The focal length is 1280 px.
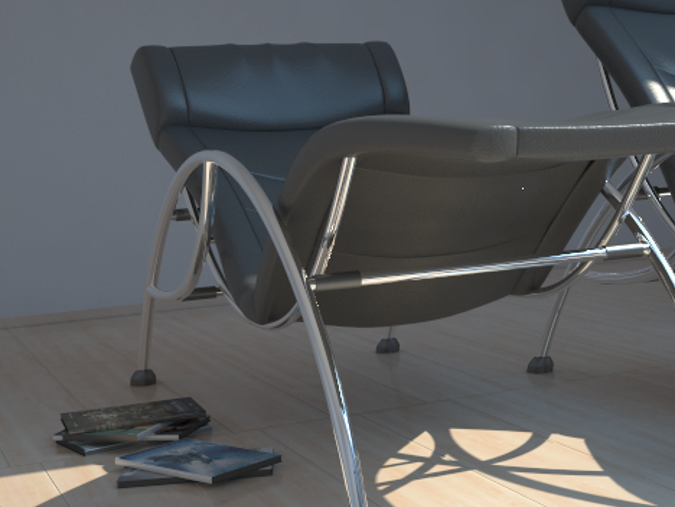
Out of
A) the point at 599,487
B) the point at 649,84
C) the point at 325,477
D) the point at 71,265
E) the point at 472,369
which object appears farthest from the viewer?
the point at 71,265

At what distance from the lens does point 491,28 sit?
577 cm

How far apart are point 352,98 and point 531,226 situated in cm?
101

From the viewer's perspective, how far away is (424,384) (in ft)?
11.4

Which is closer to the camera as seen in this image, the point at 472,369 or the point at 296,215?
the point at 296,215

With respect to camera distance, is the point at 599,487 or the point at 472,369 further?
the point at 472,369

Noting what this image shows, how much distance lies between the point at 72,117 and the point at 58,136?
0.09 m

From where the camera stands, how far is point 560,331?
4178 millimetres

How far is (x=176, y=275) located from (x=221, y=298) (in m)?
0.21

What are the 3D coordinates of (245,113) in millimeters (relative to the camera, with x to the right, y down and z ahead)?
(-244, -378, 3487)

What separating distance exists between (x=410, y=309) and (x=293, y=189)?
0.54 metres

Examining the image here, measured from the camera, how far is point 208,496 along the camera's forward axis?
2.54m

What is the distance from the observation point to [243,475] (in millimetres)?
2650

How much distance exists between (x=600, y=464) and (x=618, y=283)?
2.22ft

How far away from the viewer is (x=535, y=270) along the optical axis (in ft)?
9.53

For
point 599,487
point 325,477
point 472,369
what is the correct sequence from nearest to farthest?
point 599,487
point 325,477
point 472,369

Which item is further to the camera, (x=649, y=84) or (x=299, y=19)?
(x=299, y=19)

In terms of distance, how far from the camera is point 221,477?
102 inches

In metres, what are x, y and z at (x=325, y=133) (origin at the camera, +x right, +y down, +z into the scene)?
(-0.02, -0.21, 2.24)

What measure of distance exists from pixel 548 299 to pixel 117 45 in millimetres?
1990

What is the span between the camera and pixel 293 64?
3596 mm

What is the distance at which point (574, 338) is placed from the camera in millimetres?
4023

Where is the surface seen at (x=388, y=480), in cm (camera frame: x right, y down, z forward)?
(10, 45, 255)
